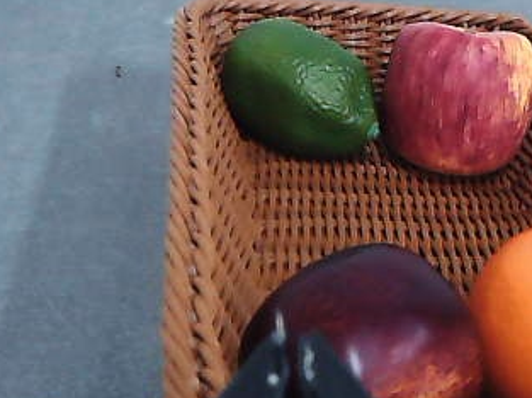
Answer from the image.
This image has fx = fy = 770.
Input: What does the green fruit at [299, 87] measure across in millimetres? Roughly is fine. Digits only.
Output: 81
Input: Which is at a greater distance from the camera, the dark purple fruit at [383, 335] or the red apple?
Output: red apple
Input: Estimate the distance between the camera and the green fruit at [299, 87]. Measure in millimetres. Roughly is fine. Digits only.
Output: 346
